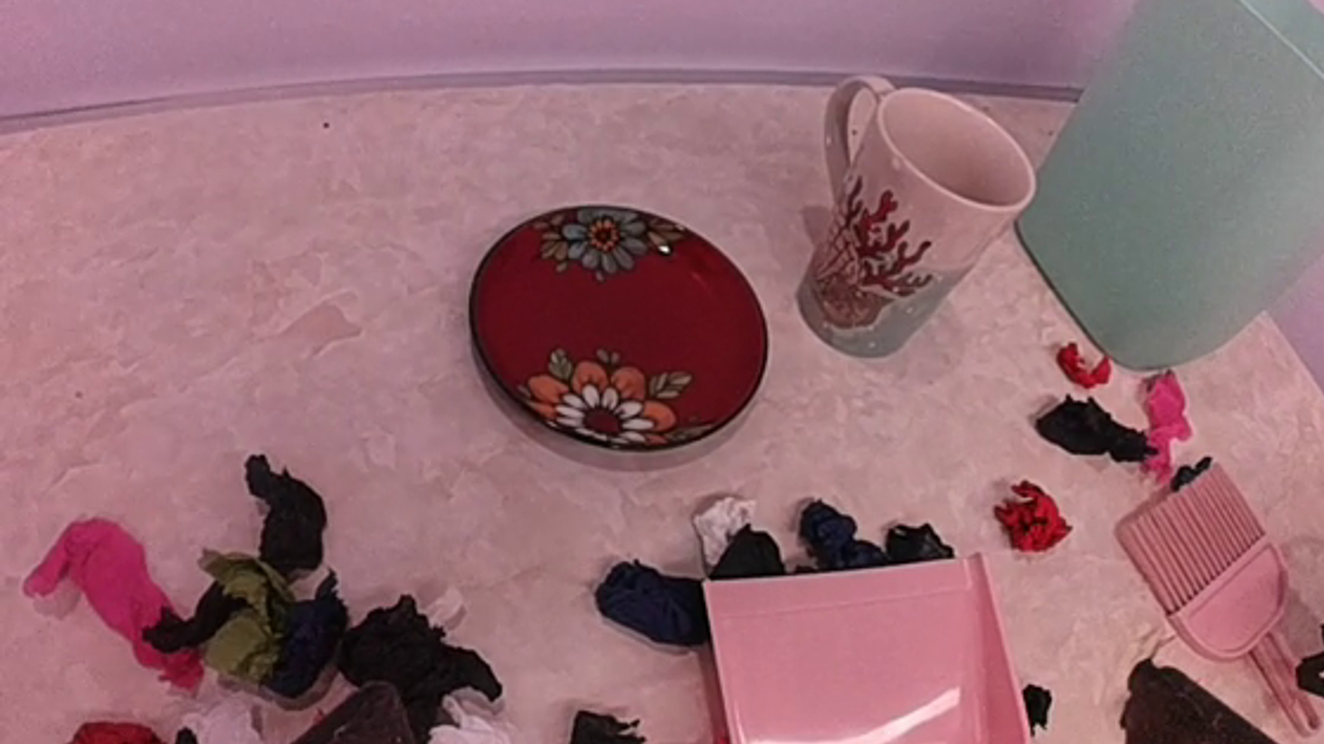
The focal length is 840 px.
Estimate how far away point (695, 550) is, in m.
0.383
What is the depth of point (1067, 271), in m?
0.583
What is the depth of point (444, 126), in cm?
50.5
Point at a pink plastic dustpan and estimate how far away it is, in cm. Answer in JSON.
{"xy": [870, 695], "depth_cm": 34.4}
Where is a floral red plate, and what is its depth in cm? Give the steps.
Pixel: (619, 328)
Edge pixels: (472, 328), (766, 328)
Apparent span = 766 - 472 = 294 px
Actual span ~ 15.7 cm
Distance = focal length * actual span / apparent span = 840 * 15.7 / 294 = 44.9 cm
